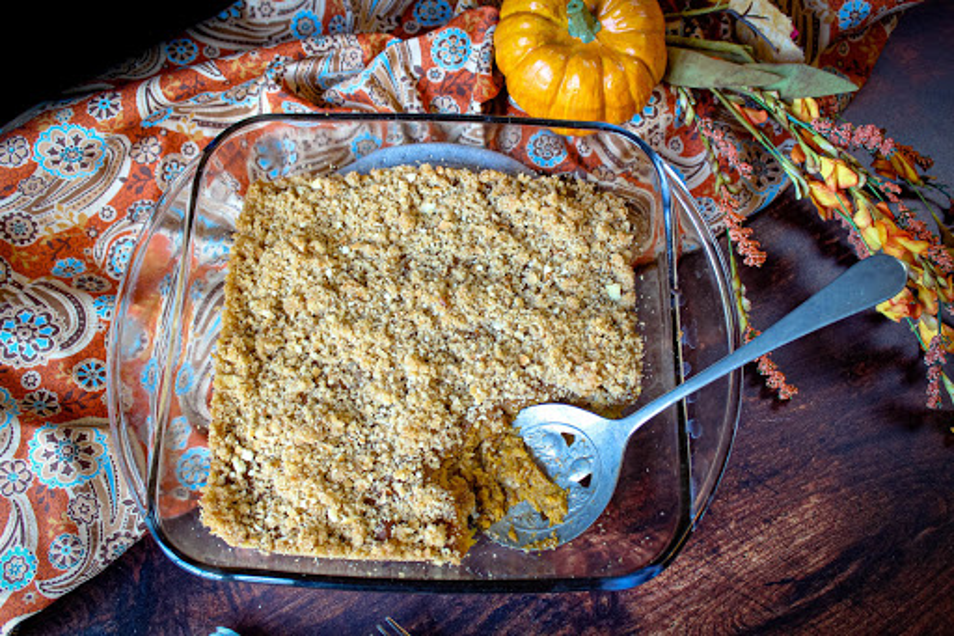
the spoon handle depth from viewpoint	38.9 centimetres
the surface at (422, 368) depth from viewpoint	40.1 centimetres
the clear glass baking dish rim depth from viewpoint	42.6 centimetres
the pumpkin casserole depth from viewpoint	40.5 centimetres
